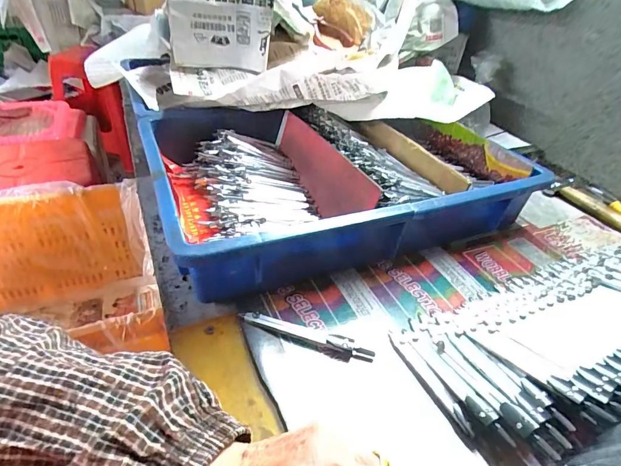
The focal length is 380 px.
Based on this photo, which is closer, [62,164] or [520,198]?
[520,198]

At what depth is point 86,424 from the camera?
0.687 ft

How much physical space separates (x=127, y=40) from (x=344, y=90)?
0.493m

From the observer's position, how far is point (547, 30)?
1.896ft

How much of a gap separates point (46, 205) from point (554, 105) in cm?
85.7

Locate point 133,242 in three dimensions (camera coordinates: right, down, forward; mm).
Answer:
(-354, 20, 755)

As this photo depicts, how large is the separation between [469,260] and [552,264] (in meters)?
0.093

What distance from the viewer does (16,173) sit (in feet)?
2.640

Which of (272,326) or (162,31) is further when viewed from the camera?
(162,31)

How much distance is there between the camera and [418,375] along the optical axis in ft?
0.994

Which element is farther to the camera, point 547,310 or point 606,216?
point 606,216

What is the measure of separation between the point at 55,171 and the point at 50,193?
0.698ft

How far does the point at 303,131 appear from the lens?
0.498m

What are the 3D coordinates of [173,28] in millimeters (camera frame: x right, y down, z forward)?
(-188, -280, 517)

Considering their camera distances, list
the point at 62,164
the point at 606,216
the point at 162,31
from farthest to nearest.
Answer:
the point at 62,164 > the point at 162,31 > the point at 606,216

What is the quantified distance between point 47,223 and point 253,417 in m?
0.620

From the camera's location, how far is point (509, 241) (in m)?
0.454

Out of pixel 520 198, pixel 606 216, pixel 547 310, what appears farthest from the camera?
pixel 606 216

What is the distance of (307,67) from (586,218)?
0.430 m

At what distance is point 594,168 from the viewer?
1.844 feet

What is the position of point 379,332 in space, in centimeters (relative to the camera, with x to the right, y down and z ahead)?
(6.0, 8.7, 32.8)

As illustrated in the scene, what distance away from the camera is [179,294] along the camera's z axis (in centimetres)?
35.2

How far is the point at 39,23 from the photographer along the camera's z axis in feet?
6.679
